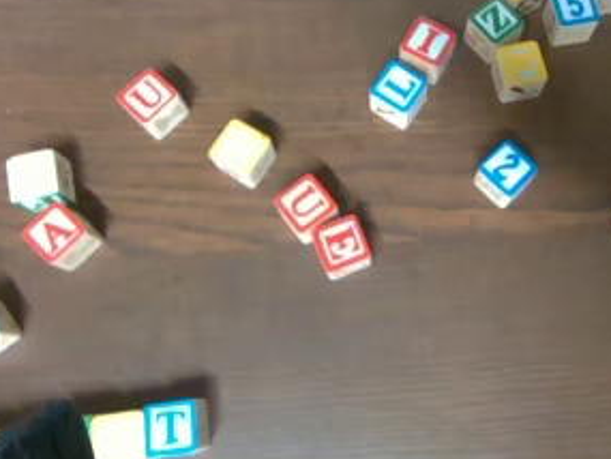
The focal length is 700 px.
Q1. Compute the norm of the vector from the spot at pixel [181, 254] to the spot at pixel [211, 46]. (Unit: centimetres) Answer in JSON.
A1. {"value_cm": 15.4}

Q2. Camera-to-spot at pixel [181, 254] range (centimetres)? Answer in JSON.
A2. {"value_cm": 48.6}

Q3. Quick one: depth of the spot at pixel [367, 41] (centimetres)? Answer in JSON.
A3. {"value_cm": 50.8}

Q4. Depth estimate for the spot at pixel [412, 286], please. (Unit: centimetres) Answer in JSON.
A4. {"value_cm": 46.3}

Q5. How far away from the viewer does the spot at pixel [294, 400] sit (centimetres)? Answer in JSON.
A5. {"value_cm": 45.6}

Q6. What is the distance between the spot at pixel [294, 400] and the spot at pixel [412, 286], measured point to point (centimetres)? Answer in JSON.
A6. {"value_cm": 10.5}

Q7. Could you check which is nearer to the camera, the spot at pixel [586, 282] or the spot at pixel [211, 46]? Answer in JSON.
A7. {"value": "spot at pixel [586, 282]"}

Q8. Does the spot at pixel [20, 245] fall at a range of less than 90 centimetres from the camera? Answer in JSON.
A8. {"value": true}

